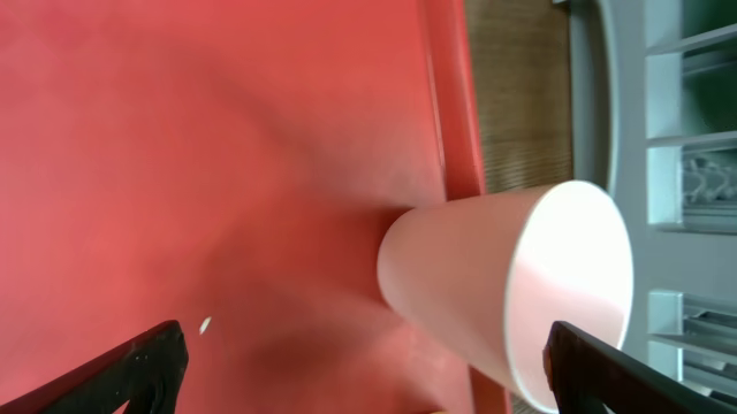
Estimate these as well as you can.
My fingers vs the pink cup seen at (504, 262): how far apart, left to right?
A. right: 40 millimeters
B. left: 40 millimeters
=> A. right: 40 millimeters
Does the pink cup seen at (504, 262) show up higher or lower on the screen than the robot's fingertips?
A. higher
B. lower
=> A. higher
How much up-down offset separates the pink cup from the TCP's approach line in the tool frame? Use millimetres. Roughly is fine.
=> Up: 10 millimeters
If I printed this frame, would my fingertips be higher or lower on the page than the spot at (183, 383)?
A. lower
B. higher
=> B. higher
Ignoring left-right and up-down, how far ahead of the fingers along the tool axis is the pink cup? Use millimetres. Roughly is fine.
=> 19 millimeters
